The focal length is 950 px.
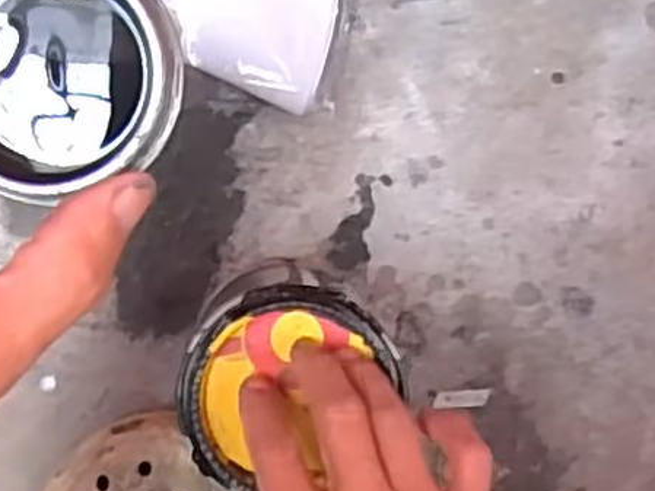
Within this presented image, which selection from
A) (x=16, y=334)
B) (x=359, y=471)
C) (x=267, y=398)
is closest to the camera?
(x=16, y=334)

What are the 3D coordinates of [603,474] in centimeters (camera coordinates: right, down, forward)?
(15.4, 12.7, 54.9)

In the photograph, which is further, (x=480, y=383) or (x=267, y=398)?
(x=480, y=383)

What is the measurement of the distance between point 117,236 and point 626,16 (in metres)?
0.39

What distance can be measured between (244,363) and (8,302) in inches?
8.50

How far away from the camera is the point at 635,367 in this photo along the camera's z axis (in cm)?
54.1

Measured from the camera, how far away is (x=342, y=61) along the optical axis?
51.5 cm

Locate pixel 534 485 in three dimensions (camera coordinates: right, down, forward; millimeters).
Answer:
(116, 135, 550)

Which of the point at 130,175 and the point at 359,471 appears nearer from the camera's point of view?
the point at 130,175

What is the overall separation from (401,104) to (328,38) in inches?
2.30

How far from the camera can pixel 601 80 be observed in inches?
20.59

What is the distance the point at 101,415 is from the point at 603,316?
282mm

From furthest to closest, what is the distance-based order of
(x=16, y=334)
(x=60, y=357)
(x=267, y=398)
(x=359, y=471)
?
(x=60, y=357) > (x=267, y=398) > (x=359, y=471) > (x=16, y=334)

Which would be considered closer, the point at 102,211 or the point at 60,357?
the point at 102,211

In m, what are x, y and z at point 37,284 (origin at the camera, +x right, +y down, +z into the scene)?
(-0.067, 0.009, 0.217)

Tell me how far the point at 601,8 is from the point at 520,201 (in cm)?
11.4

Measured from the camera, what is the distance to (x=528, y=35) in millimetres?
520

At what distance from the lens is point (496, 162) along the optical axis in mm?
527

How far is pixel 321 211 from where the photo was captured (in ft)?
1.72

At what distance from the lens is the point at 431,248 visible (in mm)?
530

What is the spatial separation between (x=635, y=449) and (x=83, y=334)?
1.028 feet

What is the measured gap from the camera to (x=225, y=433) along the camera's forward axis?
1.391ft

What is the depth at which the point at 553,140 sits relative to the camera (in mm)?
526
